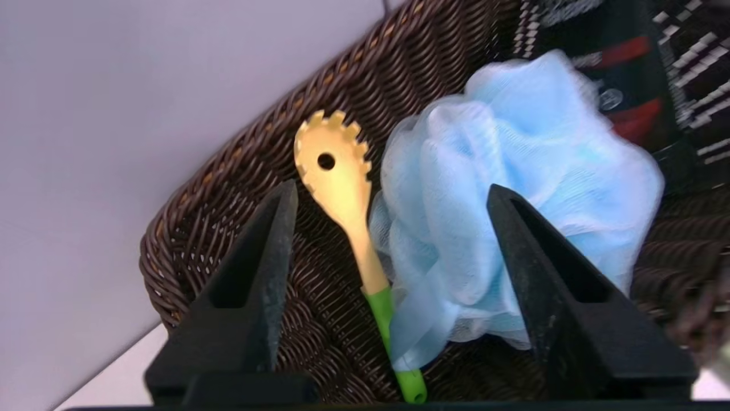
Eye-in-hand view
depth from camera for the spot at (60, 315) roughly 21.9 cm
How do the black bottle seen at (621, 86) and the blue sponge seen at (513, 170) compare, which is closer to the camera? the blue sponge
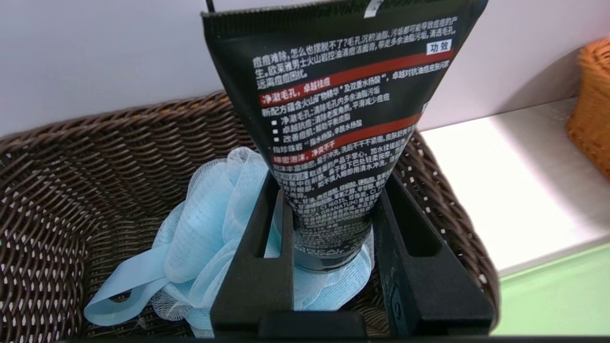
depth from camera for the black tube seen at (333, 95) roughly 6.4 cm
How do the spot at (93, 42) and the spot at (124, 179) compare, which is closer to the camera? the spot at (93, 42)
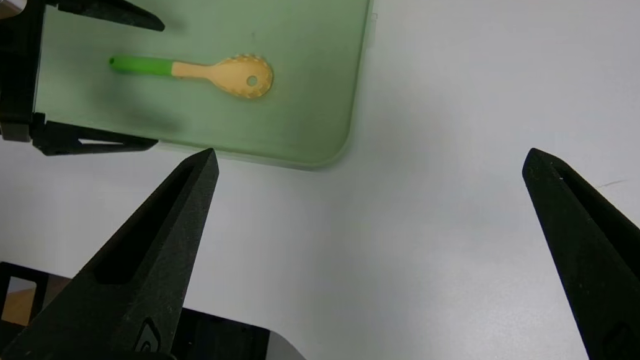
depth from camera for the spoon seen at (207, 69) roughly 36.9 cm
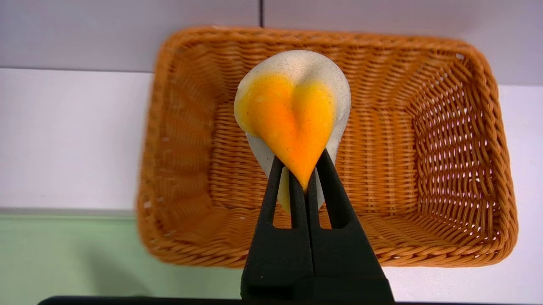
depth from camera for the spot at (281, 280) roughly 6.0 cm
